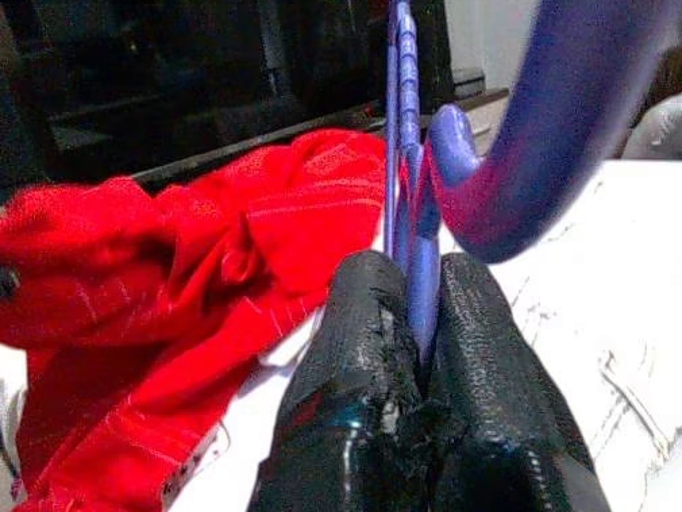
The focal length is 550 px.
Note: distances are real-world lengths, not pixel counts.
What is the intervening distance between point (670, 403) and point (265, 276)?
0.713ft

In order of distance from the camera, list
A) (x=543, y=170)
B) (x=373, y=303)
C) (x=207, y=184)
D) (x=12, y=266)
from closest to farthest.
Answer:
(x=543, y=170)
(x=373, y=303)
(x=12, y=266)
(x=207, y=184)

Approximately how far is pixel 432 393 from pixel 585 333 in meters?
0.228

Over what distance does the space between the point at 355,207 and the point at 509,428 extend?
253 mm

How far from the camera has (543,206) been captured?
0.048 metres

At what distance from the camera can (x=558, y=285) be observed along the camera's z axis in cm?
28.7

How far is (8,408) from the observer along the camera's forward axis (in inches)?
18.44

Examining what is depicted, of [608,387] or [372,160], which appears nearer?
[608,387]

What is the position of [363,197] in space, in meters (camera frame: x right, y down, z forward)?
(0.013, -0.033, 0.312)

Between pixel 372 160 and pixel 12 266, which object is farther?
pixel 372 160

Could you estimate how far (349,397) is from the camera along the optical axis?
6.1 cm

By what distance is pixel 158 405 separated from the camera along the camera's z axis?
272 mm

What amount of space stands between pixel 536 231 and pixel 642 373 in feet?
0.873

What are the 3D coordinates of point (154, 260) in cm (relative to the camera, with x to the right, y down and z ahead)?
(-9.0, 0.2, 27.0)

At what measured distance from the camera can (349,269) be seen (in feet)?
0.283

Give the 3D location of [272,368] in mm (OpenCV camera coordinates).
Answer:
(-37, 60, 298)

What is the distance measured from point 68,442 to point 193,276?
4.40 inches

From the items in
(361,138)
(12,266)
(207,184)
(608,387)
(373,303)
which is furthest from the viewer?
(361,138)

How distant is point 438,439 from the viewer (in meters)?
0.063

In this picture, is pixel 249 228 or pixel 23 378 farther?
pixel 23 378

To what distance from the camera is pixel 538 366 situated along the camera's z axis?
0.226ft

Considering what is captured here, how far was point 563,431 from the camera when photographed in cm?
6.1

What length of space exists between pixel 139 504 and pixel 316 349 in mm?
236
